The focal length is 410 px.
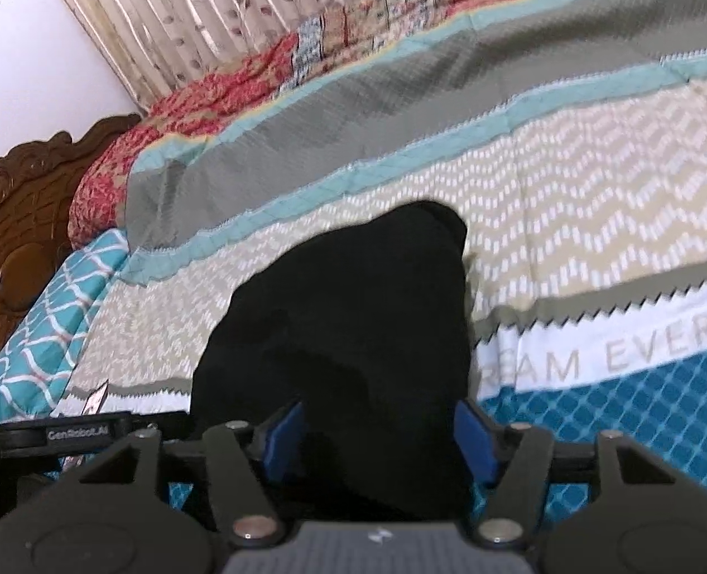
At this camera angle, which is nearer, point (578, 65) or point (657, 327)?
point (657, 327)

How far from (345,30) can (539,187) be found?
2.957 feet

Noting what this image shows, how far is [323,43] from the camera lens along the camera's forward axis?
1004 millimetres

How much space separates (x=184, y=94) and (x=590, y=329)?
54.39 inches

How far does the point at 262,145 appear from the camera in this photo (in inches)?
32.39

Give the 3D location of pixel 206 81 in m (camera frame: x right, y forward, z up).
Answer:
(-0.492, 1.202, 0.682)

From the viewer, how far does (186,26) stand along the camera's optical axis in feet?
4.151

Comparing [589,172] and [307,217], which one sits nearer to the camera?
[589,172]

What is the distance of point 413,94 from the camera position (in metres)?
0.666

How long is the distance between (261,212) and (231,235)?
0.220ft

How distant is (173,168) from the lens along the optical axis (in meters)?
0.908

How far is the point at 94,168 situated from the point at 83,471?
129.6cm

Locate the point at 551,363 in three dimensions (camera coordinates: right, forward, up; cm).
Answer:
(12.1, 23.2, -4.6)

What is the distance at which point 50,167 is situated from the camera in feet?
3.417

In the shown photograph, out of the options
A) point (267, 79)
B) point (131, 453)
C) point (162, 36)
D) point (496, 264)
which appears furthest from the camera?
point (162, 36)

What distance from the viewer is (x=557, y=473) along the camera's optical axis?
0.075m

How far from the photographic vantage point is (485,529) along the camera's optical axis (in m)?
0.053

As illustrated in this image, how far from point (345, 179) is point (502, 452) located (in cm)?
56.3

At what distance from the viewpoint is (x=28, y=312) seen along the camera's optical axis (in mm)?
881

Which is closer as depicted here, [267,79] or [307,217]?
[307,217]

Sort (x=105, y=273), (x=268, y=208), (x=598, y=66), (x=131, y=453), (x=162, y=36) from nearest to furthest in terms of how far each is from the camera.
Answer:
(x=131, y=453) < (x=598, y=66) < (x=268, y=208) < (x=105, y=273) < (x=162, y=36)

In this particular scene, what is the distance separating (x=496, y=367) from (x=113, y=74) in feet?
6.020

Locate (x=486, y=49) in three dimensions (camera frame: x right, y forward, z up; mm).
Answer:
(214, 588, 399)
